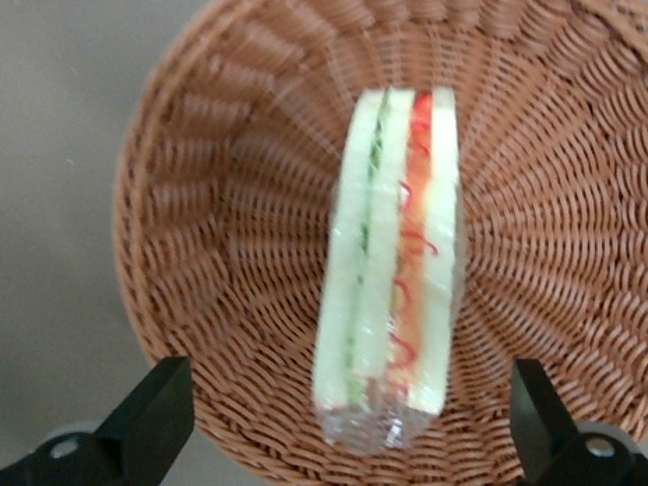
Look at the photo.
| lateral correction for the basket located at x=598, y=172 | right |
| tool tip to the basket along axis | 13 centimeters |
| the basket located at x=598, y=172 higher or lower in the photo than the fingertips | higher |
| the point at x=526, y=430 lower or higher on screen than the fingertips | lower |
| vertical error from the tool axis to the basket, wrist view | 4 centimeters up |
